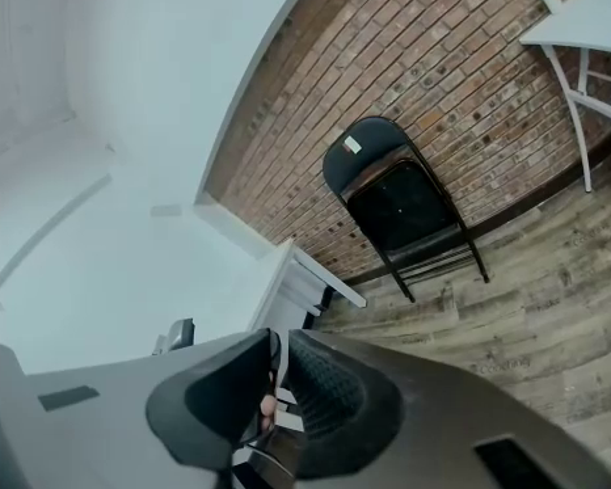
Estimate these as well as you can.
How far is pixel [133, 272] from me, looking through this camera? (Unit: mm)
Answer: 925 millimetres
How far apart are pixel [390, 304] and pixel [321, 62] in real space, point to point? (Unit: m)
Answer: 1.315 metres
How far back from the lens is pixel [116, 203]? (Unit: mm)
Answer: 969 millimetres
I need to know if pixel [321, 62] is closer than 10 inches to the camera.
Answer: no
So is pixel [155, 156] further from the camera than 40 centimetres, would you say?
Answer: yes
